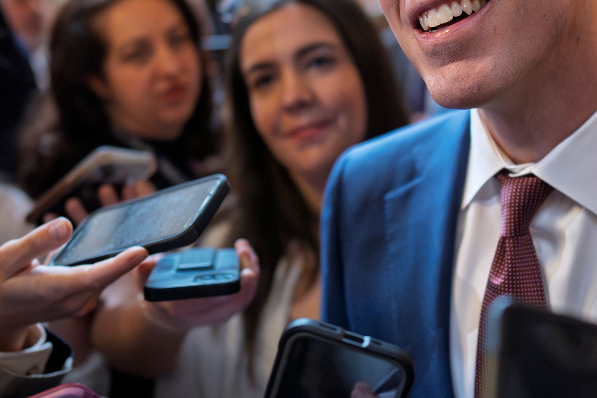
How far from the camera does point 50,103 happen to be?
315cm

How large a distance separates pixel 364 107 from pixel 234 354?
2.52 feet

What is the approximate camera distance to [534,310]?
748 millimetres

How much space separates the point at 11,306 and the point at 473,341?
750 mm

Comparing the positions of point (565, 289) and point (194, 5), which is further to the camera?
point (194, 5)

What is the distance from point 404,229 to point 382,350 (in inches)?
18.8

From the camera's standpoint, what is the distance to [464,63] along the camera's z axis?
1358 millimetres

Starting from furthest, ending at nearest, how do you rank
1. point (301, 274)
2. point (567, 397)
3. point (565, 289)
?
1. point (301, 274)
2. point (565, 289)
3. point (567, 397)

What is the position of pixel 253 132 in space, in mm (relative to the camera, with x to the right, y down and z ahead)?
(-122, -191, 2561)

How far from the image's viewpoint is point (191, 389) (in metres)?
2.24

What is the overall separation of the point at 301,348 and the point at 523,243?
432 mm

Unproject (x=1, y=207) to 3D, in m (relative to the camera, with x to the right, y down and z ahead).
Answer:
(-0.85, 0.02, 2.76)

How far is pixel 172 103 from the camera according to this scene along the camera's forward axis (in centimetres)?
308

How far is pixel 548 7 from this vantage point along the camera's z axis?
1.35 m

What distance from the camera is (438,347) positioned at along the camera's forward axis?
4.95 ft

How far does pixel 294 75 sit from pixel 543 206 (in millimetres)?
1091

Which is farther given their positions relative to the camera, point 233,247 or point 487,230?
point 233,247

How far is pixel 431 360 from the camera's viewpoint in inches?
59.4

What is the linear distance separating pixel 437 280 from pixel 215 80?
3184mm

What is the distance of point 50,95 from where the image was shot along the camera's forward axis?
312 centimetres

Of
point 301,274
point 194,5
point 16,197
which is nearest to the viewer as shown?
point 301,274

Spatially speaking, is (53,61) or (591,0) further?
(53,61)

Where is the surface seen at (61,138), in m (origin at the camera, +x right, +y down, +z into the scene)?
(-0.76, -0.20, 3.04)
